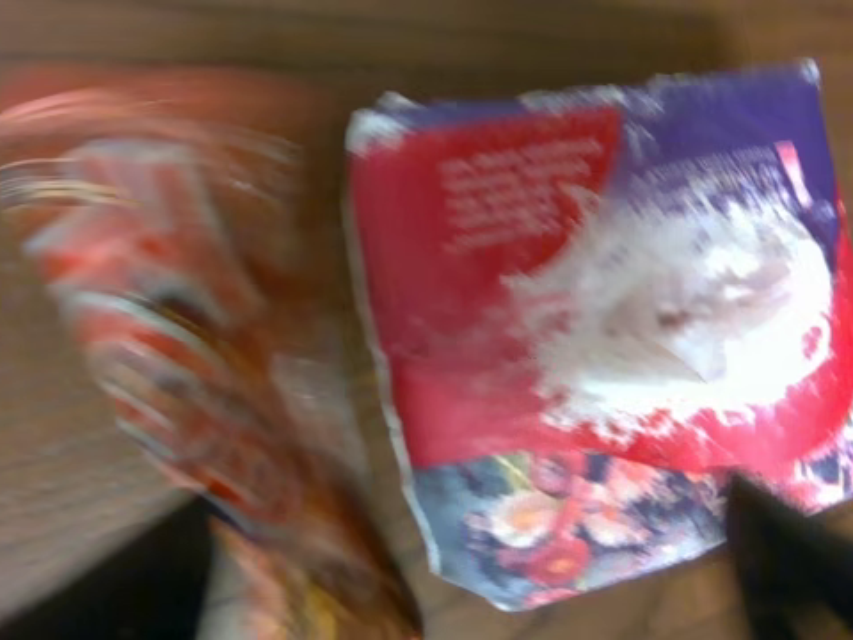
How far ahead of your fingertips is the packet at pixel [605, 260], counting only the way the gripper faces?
Around 58 millimetres forward.
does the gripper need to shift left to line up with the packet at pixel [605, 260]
No.
